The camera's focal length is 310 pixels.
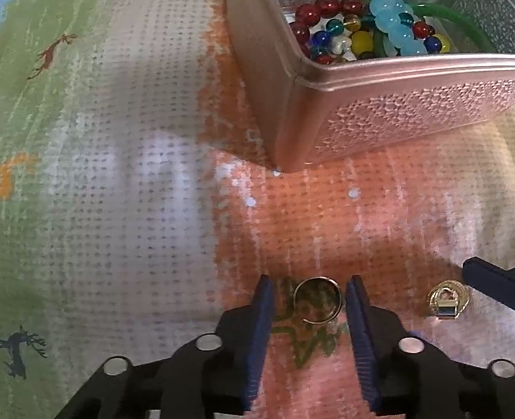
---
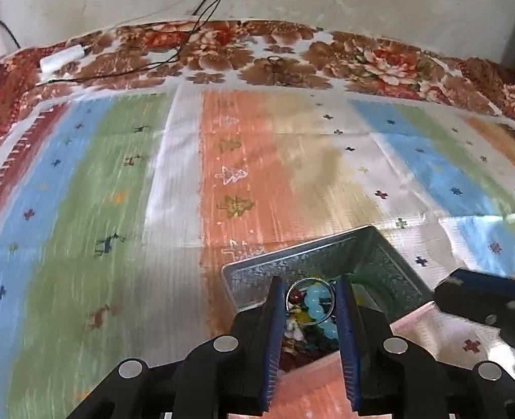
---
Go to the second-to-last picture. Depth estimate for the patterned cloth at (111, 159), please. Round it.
Seen from the camera, the patterned cloth at (111, 159) lies at a depth of 13 cm.
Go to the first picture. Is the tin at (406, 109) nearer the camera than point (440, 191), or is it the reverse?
From the camera's viewpoint, the closer of the tin at (406, 109) and point (440, 191) is the tin at (406, 109).
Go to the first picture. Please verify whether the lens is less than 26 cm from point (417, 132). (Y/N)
Y
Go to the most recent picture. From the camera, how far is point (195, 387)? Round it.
From the look of it, point (195, 387) is 6 cm from the camera.
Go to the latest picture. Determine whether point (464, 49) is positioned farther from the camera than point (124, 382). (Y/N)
Y
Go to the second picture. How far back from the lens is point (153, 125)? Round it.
The camera sees point (153, 125) at a depth of 49 cm.
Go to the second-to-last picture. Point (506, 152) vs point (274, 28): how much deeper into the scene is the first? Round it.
Along the optical axis, point (506, 152) is offset behind point (274, 28) by 6 cm.
